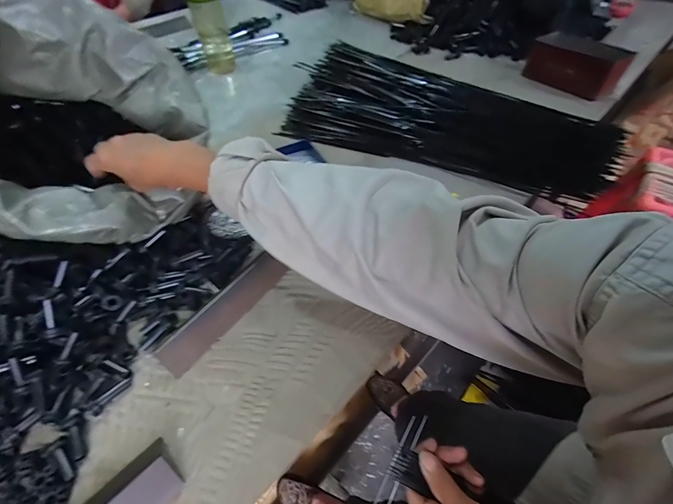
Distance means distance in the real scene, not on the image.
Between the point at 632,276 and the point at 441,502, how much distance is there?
24.5 cm

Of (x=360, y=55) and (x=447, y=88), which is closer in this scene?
(x=447, y=88)

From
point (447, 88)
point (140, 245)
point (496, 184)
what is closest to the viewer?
point (140, 245)

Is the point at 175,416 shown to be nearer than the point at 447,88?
Yes

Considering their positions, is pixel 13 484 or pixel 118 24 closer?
pixel 13 484

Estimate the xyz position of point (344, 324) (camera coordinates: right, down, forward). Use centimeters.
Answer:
(0.9, 8.1, 35.9)

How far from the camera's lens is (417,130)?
54.4cm

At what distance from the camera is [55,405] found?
0.996 ft

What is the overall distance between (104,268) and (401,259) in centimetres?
33.4

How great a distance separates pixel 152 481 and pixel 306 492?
63.9 centimetres

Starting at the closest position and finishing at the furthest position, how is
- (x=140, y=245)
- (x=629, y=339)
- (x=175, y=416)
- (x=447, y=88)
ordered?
1. (x=629, y=339)
2. (x=175, y=416)
3. (x=140, y=245)
4. (x=447, y=88)

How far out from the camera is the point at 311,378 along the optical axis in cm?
32.3

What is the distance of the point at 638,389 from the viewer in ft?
0.556

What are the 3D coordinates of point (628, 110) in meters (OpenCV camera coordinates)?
(0.903, -0.437, 0.995)

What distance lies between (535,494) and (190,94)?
70.8 centimetres

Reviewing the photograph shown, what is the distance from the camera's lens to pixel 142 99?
0.442m

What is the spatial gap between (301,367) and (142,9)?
163.6cm

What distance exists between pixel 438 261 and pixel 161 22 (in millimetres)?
1250

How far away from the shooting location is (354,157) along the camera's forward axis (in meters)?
0.584

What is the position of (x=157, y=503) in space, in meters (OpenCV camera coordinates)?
(-0.143, 0.201, 0.257)

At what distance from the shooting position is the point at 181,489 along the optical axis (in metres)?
0.267

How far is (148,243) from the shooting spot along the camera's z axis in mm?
408

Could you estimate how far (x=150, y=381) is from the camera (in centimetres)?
32.8
